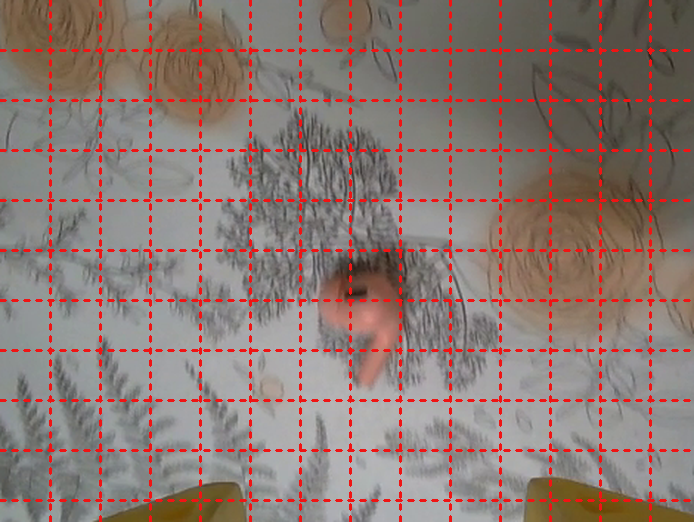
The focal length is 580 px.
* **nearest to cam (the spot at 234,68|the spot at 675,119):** The spot at 675,119.
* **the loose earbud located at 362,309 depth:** 14.2 centimetres.
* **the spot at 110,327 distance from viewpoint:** 18.0 centimetres.
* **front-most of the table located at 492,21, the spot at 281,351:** The table located at 492,21.
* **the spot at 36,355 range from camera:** 19.1 centimetres.
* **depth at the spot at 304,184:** 15.2 centimetres.
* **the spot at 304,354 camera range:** 16.4 centimetres.
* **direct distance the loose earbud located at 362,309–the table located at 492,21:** 7.3 centimetres.
